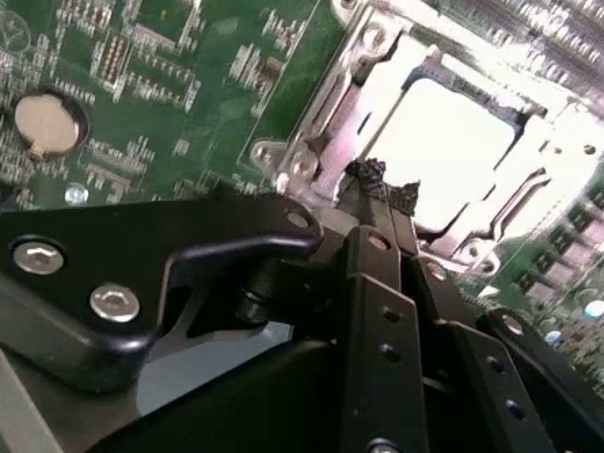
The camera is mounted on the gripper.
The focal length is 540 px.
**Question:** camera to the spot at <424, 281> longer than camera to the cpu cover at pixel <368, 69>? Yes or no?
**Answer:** no

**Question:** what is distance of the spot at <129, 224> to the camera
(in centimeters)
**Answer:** roughly 8.9 centimeters

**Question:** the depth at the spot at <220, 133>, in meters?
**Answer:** roughly 0.181 meters

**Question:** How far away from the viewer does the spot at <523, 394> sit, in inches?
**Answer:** roughly 3.4 inches

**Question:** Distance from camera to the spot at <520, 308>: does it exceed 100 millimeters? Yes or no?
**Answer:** yes

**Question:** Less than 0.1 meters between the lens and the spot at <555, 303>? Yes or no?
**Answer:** no

